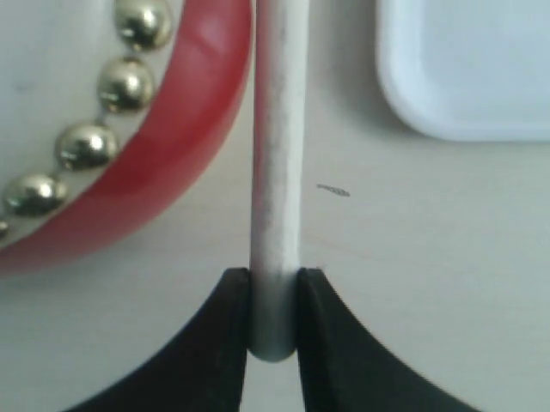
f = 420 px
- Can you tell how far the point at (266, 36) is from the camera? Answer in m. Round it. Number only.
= 0.11
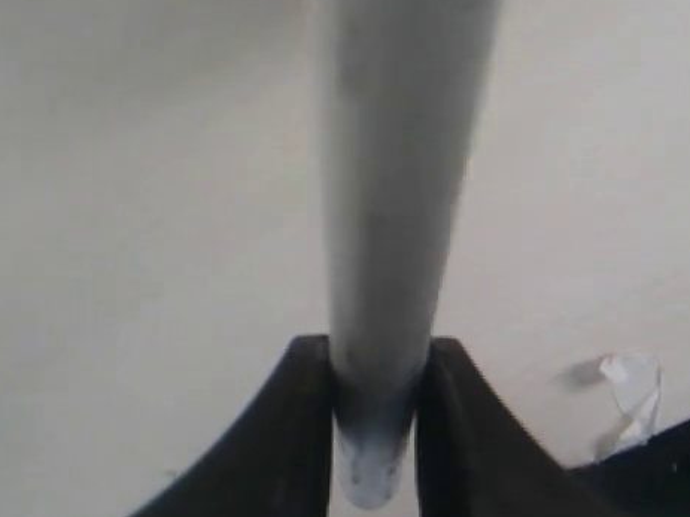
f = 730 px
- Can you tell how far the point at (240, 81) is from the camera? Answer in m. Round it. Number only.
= 0.25
